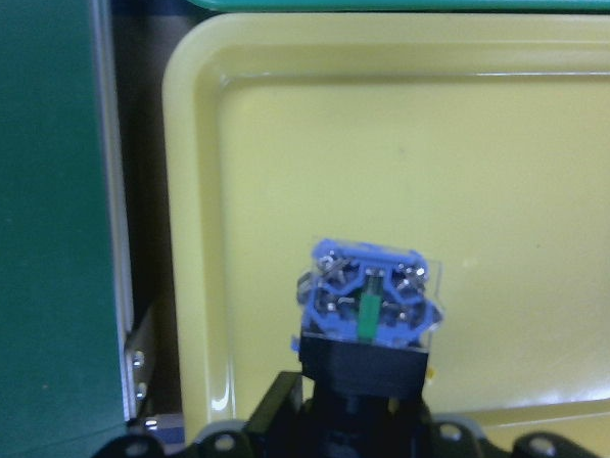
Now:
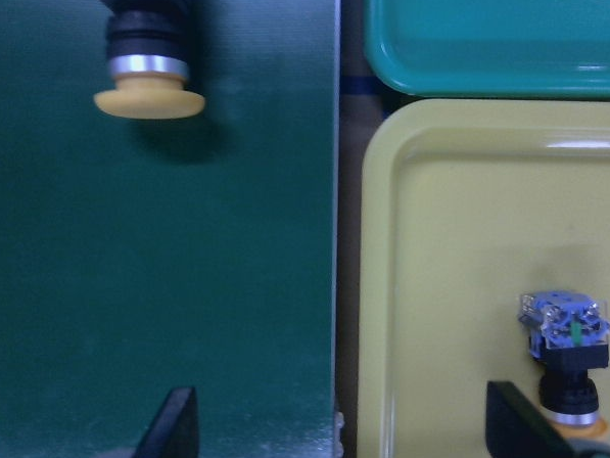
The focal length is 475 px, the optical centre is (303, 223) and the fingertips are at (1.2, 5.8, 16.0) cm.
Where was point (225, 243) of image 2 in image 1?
out of view
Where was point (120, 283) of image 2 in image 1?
out of view
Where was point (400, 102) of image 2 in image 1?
[201, 18]
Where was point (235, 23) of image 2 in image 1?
out of view
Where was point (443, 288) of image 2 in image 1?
[270, 223]
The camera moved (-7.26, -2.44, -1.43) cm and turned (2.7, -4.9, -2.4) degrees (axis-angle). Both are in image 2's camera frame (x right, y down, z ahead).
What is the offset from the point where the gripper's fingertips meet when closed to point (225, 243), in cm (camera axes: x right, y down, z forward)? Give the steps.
In image 1: out of view, so can't triangulate
Depth ≈ 19.6 cm
Right of the camera = (x − centre x) × depth ÷ focal length = (225 − 303) × 19.6 ÷ 475 = -3.2 cm
Down from the camera = (y − centre y) × depth ÷ focal length = (243 − 223) × 19.6 ÷ 475 = 0.8 cm
From the fingertips = (right, down, depth) − fingertips = (-3.2, 0.8, 19.6) − (1.2, 5.8, 16.0) = (-4.4, -5.0, 3.6) cm
Would closing now pinch that exact spot? no
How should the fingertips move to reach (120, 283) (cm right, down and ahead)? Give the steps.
In image 1: out of view, so can't triangulate
Depth ≈ 19.7 cm
Right of the camera = (x − centre x) × depth ÷ focal length = (120 − 303) × 19.7 ÷ 475 = -7.6 cm
Down from the camera = (y − centre y) × depth ÷ focal length = (283 − 223) × 19.7 ÷ 475 = 2.5 cm
From the fingertips = (right, down, depth) − fingertips = (-7.6, 2.5, 19.7) − (1.2, 5.8, 16.0) = (-8.8, -3.3, 3.7) cm
Would closing now pinch that exact spot? no
